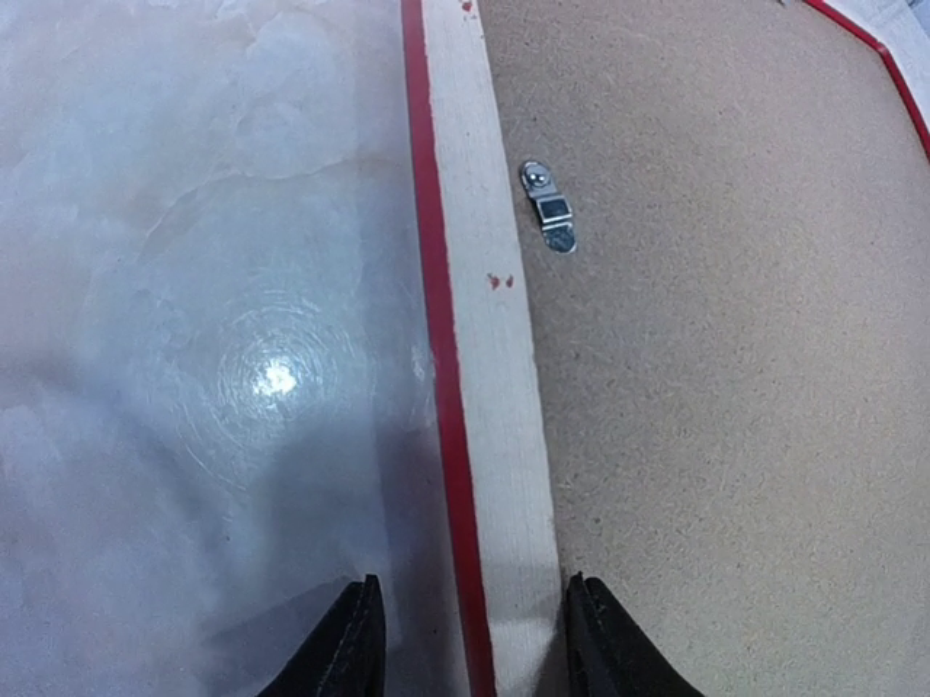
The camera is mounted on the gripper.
If the end effector should aim straight at the small metal clip, what in-plane move is needed? Round it.

Approximately 2 centimeters to the right and 7 centimeters up.

How far to go forward till I'm level with the small metal clip? Round it.

Approximately 6 centimeters.

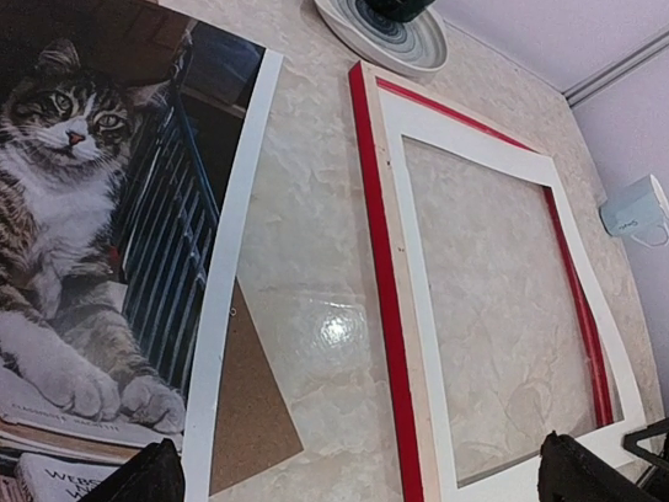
How far to go forward till I'm level with the brown cardboard board at (257, 437)? Round it.

Approximately 9 centimeters.

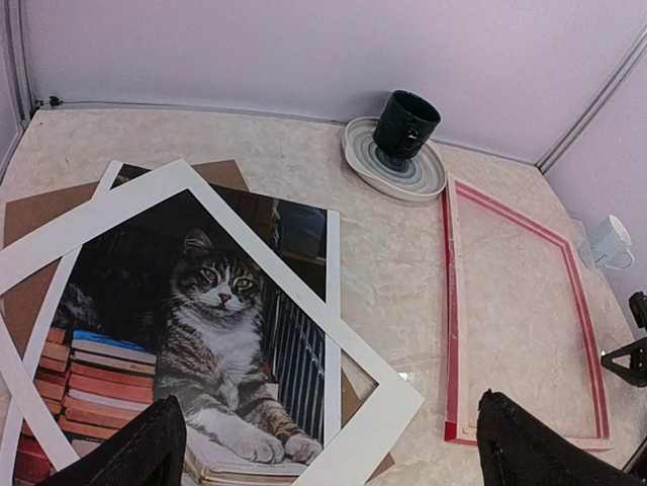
How far to go forward till I'm level with the brown cardboard board at (25, 215)? Round it.

Approximately 22 centimeters.

